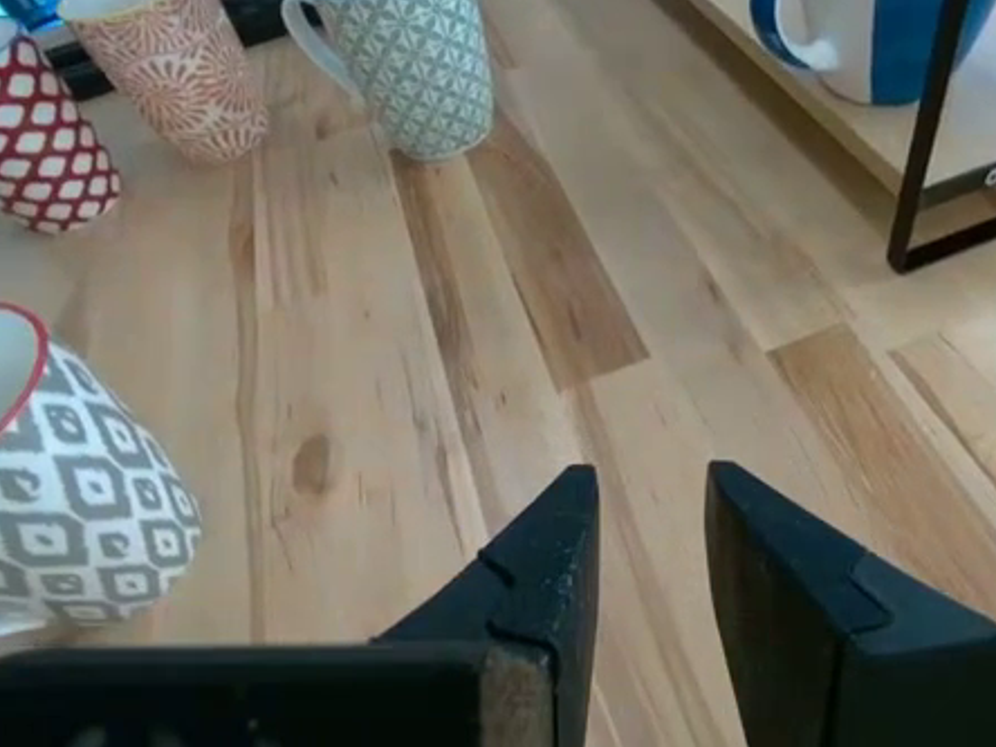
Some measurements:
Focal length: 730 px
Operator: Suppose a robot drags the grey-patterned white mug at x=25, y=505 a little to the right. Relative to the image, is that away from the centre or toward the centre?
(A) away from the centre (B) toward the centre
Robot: (B) toward the centre
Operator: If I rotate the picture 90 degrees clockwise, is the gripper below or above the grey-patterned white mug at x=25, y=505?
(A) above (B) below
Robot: (B) below
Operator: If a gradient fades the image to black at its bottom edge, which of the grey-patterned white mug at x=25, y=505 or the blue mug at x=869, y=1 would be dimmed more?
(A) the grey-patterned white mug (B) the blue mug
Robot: (A) the grey-patterned white mug
